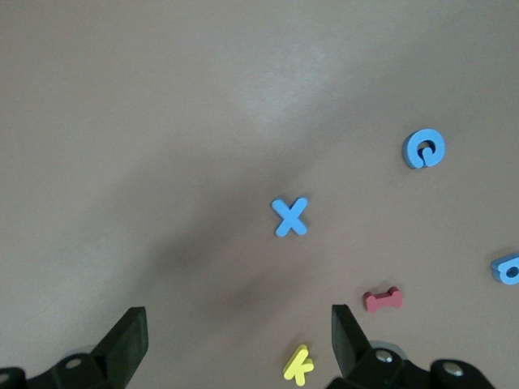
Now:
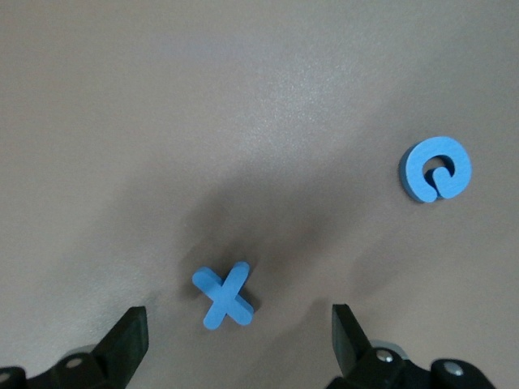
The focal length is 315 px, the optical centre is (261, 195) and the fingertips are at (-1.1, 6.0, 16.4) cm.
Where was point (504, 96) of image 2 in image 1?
[469, 107]
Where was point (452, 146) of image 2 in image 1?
[434, 135]
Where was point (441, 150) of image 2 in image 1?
[428, 137]
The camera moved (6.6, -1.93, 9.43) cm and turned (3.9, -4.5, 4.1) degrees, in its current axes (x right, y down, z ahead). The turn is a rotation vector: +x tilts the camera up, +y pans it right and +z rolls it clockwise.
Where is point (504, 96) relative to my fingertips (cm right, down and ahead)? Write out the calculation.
Match in image 1: (469, 107)
Lens distortion: small, but there's too little parallax to triangulate reliably
Depth by eye: about 15.4 cm
Right of the camera: about 12.1 cm
Down from the camera: about -4.9 cm
From the fingertips = (right, down, depth) - fingertips = (12.1, -4.9, 15.4) - (-1.1, 6.0, 16.4) = (13.2, -10.9, -1.0) cm
Would closing now pinch that exact spot? no
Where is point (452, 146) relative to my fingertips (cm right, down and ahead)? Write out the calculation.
Match in image 1: (434, 135)
Lens distortion: small, but there's too little parallax to triangulate reliably
Depth by eye: about 15.0 cm
Right of the camera = (x - centre x) * depth / focal length = (452 - 261) * 15.0 / 315 = 9.1 cm
Down from the camera = (y - centre y) * depth / focal length = (146 - 195) * 15.0 / 315 = -2.3 cm
From the fingertips = (right, down, depth) - fingertips = (9.1, -2.3, 15.0) - (-1.1, 6.0, 16.4) = (10.2, -8.3, -1.4) cm
Would closing now pinch that exact spot? no
